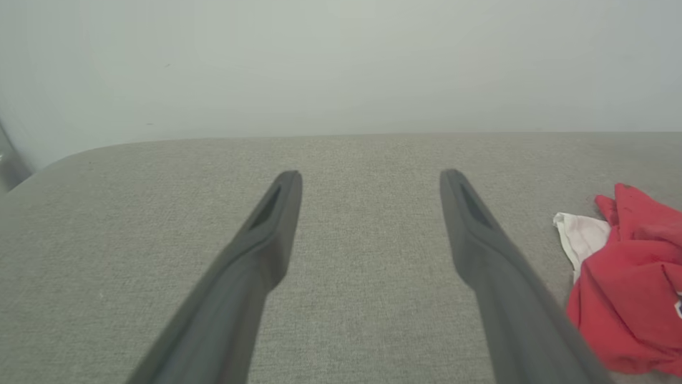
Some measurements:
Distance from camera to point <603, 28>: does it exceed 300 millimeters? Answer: Yes.
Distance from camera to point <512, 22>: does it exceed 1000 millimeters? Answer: No.
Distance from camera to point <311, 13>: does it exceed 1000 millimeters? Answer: No.
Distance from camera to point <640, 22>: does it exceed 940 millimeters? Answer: No.
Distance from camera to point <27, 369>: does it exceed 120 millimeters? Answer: Yes.
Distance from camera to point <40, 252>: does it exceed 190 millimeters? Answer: Yes.
